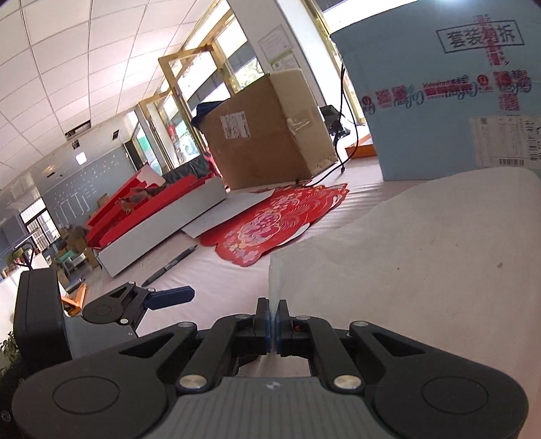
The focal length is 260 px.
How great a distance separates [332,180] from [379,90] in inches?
9.72

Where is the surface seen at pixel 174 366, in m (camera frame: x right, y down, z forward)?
(-0.028, 0.042, 0.064)

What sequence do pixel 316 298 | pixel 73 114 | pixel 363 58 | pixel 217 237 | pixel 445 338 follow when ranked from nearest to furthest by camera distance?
1. pixel 445 338
2. pixel 316 298
3. pixel 363 58
4. pixel 217 237
5. pixel 73 114

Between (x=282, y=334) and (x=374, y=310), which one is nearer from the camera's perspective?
(x=282, y=334)

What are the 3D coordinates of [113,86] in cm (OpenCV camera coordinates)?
(-248.6, -218.2, 326.6)

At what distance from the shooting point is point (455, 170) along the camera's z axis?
331 millimetres

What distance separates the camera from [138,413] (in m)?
0.039

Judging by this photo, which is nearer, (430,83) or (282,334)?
(282,334)

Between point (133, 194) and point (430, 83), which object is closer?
point (430, 83)

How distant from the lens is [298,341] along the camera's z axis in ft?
0.296

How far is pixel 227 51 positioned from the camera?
2905mm

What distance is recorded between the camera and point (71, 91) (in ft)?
8.273

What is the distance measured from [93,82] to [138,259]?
3642 mm

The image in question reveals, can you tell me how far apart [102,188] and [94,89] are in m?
2.980

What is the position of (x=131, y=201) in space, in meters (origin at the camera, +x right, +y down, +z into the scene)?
(-0.416, -0.061, 0.712)

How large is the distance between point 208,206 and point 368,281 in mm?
634

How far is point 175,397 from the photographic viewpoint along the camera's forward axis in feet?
0.157

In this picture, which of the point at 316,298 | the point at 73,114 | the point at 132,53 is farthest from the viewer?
the point at 73,114

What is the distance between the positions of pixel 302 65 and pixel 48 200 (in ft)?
19.667

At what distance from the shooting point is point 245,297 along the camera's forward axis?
299mm

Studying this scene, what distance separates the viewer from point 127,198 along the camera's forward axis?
0.716 meters

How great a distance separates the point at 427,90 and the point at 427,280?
28.3 cm

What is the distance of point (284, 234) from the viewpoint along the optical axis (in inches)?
15.84
